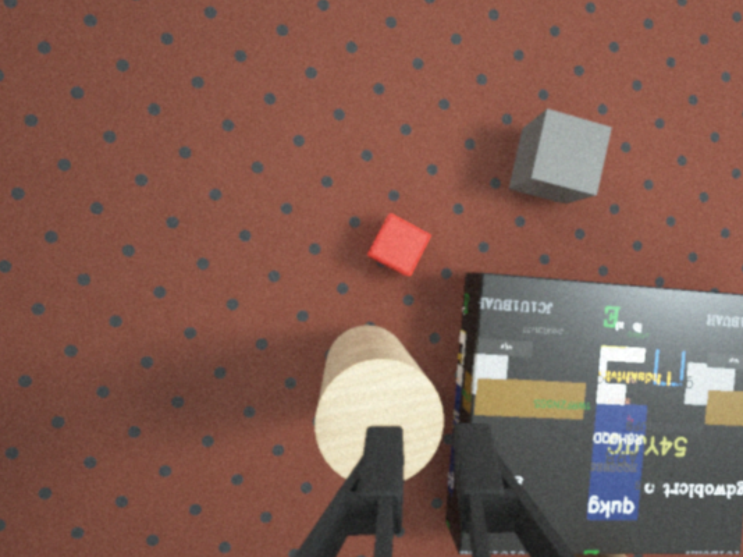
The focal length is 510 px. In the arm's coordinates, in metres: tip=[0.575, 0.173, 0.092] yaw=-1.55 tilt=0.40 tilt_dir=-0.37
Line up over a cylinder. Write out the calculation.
Cylinder: at (374, 400)
Where the gripper would land: (407, 399)
Gap right in the image ≈ -0.009 m
Gap up in the image ≈ 0.000 m
Image right, in the arm's axes = (cos(yaw), sin(yaw)) = (cos(-1.55), sin(-1.55)) = (0.021, -1.000)
Image up, in the arm's axes = (-sin(yaw), cos(yaw)) = (1.000, 0.021)
Move = gap right × image right + gap up × image up = -0.009 × (0.021, -1.000) + 0.000 × (1.000, 0.021) = (0.000, 0.009) m
Goal = tip + move = (0.575, 0.173) + (0.000, 0.009) = (0.575, 0.182) m
Length of the move = √(0.000² + 0.009²) = 0.009 m
Already lined up (within 0.02 m)? 0.009 < 0.02, so yes
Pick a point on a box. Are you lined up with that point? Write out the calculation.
Box: at (612, 408)
Where the gripper would land: (407, 399)
Gap right in the image ≈ 0.094 m
Gap up in the image ≈ -0.025 m
Image right, in the arm's axes = (cos(yaw), sin(yaw)) = (cos(-1.55), sin(-1.55)) = (0.021, -1.000)
Image up, in the arm's axes = (-sin(yaw), cos(yaw)) = (1.000, 0.021)
Move = gap right × image right + gap up × image up = 0.094 × (0.021, -1.000) + (-0.025) × (1.000, 0.021) = (-0.023, -0.095) m
Goal = tip + move = (0.575, 0.173) + (-0.023, -0.095) = (0.552, 0.078) m
Length of the move = √((-0.023)² + (-0.095)²) = 0.098 m
Lined up (within 0.02 m)? 0.098 ≥ 0.02, so no
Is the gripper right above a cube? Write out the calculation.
Cube: at (398, 245)
Where the gripper would land: (407, 399)
Gap right in the image ≈ 0.006 m
Gap up in the image ≈ 0.047 m
Image right, in the arm's axes = (cos(yaw), sin(yaw)) = (cos(-1.55), sin(-1.55)) = (0.021, -1.000)
Image up, in the arm's axes = (-sin(yaw), cos(yaw)) = (1.000, 0.021)
Move = gap right × image right + gap up × image up = 0.006 × (0.021, -1.000) + 0.047 × (1.000, 0.021) = (0.047, -0.005) m
Goal = tip + move = (0.575, 0.173) + (0.047, -0.005) = (0.622, 0.168) m
Length of the move = √(0.047² + (-0.005)²) = 0.047 m
Lined up (within 0.02 m)? 0.047 ≥ 0.02, so no
